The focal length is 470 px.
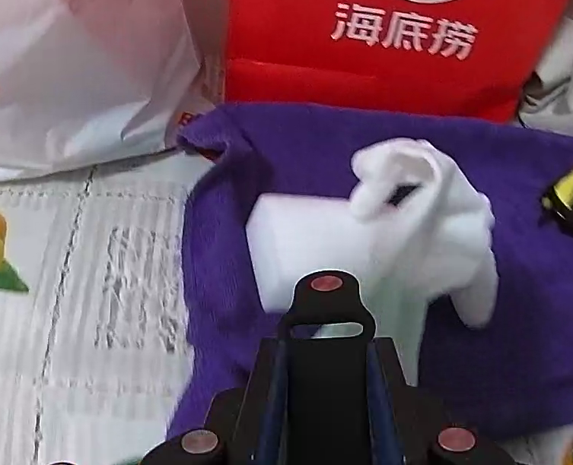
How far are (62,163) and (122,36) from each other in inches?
3.25

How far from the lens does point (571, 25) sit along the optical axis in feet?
1.014

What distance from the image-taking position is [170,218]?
0.269m

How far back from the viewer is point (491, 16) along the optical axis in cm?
26.4

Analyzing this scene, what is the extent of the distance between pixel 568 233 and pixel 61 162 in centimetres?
34.7

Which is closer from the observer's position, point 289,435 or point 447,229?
point 289,435

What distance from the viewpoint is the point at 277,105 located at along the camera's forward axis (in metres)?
0.289

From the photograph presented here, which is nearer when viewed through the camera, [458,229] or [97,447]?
[97,447]

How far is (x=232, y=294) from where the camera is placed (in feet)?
0.656

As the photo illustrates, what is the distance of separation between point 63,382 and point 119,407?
31 millimetres

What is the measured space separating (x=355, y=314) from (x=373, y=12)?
212 millimetres

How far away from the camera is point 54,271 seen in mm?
235

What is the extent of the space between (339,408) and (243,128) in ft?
0.684

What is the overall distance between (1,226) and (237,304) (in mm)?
164

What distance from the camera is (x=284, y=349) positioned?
4.58 inches

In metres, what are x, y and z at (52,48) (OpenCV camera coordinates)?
(-0.109, -0.084, 0.184)

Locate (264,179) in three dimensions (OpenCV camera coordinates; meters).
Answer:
(-0.014, -0.032, 0.283)

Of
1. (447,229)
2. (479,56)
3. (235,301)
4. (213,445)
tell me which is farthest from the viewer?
(479,56)

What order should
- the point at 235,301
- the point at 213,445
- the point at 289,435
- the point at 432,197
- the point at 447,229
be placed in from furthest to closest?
the point at 447,229 > the point at 235,301 > the point at 432,197 > the point at 289,435 > the point at 213,445

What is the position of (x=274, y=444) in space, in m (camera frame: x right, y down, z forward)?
(-0.003, 0.041, 0.084)

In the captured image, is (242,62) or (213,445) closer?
(213,445)

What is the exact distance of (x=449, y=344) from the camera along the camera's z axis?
23.3 cm

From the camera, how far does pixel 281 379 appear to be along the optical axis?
0.340 feet
